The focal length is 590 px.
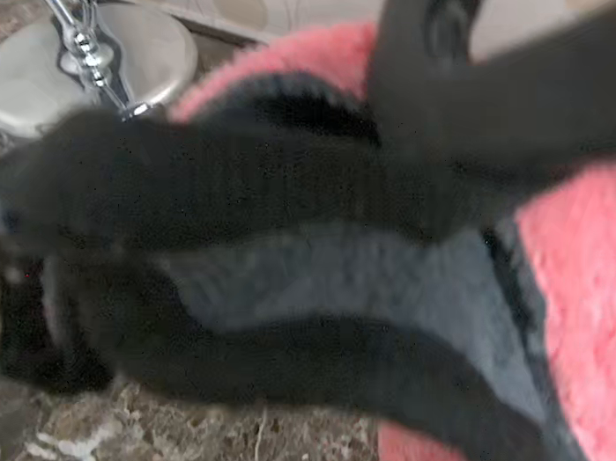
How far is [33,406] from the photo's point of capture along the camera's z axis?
32.7cm

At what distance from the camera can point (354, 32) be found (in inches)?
2.86

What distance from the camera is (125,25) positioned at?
0.489 meters

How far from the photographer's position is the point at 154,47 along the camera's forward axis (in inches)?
18.54

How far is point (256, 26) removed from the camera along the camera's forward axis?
1.917 ft

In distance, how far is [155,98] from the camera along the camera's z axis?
43.7 cm

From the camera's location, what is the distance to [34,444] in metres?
0.315

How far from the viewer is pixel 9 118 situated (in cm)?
43.5

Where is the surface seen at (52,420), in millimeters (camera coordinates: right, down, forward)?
(-114, 82, 321)

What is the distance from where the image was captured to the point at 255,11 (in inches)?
22.60
